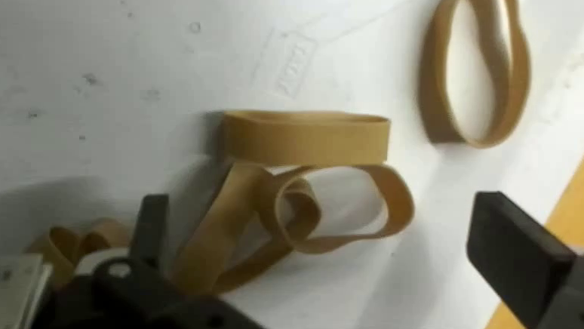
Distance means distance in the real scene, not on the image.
dist point [506, 232] to point [196, 44]:
10 cm
point [232, 86] camera distance:
18 cm
point [482, 141] camera range:
19 cm
point [506, 232] camera distance:
15 cm
camera depth of point [149, 100]:
18 cm
estimated depth of point [67, 159]:
17 cm
point [160, 96] camera depth:
18 cm
line length point [67, 159] to point [482, 141]:
14 cm
